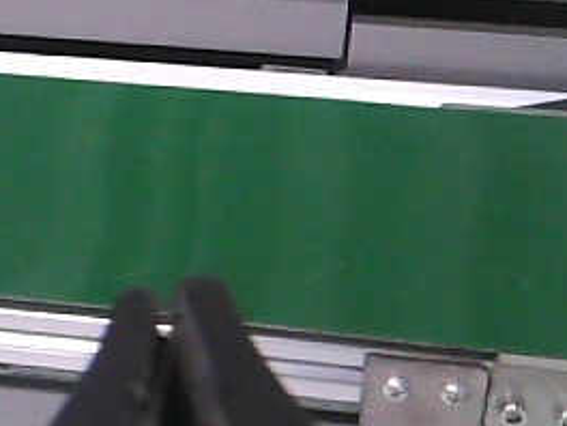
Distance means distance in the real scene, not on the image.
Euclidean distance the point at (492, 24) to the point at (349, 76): 86 millimetres
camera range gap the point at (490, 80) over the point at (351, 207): 257 millimetres
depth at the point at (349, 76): 625 millimetres
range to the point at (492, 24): 610 millimetres
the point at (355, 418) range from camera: 329 millimetres
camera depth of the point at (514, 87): 625 millimetres
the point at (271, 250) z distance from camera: 343 millimetres
